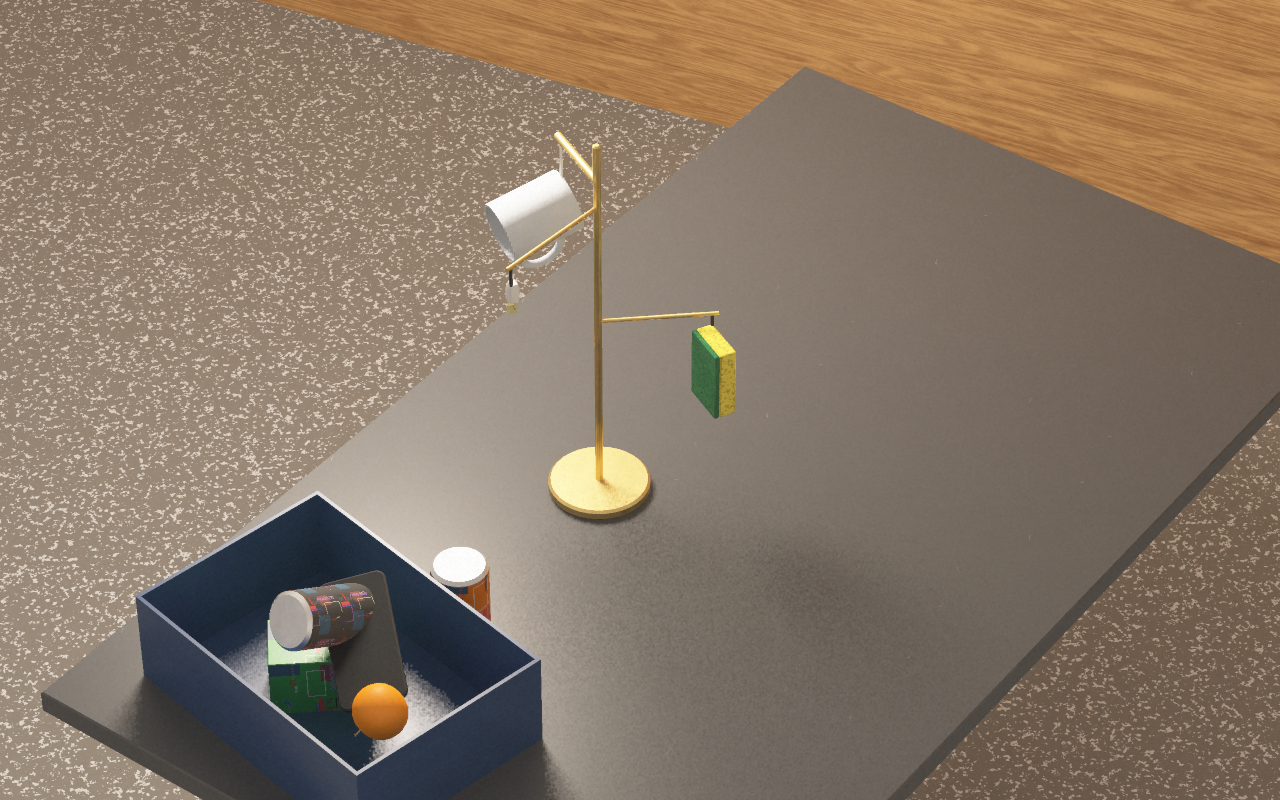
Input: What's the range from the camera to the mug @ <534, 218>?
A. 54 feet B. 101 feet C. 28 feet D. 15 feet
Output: D
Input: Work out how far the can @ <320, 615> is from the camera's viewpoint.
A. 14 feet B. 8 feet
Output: A
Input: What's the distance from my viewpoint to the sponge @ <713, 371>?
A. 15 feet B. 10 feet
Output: A
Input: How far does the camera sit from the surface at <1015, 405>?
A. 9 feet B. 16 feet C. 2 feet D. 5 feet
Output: B
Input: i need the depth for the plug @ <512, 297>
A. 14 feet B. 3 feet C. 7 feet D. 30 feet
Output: A
